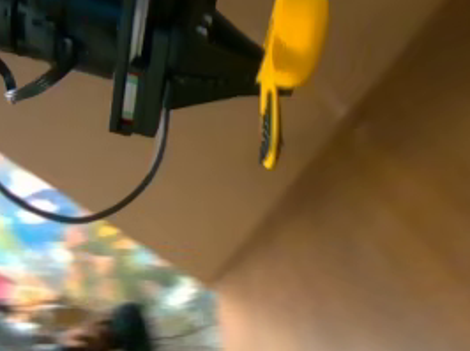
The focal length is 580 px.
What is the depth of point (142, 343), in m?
1.70
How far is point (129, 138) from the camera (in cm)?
96.9
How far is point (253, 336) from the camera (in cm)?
79.3
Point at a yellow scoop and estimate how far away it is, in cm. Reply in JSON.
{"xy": [301, 14], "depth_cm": 32.0}
